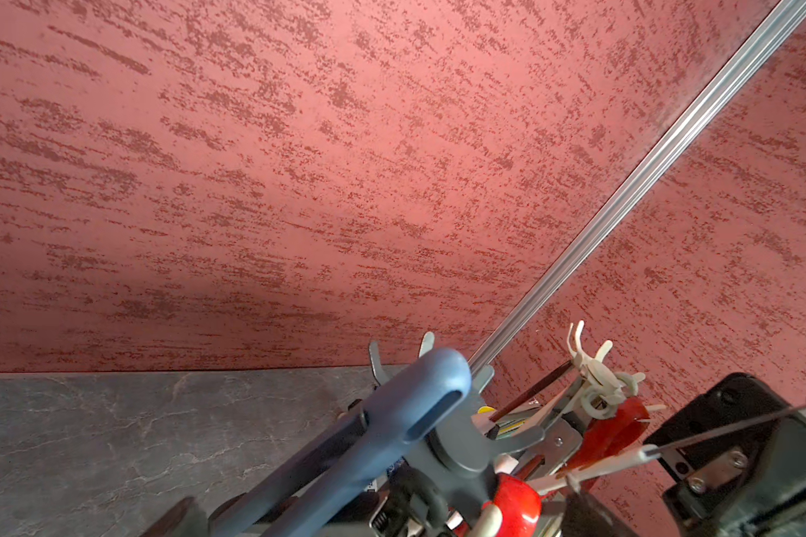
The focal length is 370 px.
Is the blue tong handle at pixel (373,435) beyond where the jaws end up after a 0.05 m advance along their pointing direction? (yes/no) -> No
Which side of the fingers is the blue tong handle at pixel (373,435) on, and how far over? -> 0.004 m left
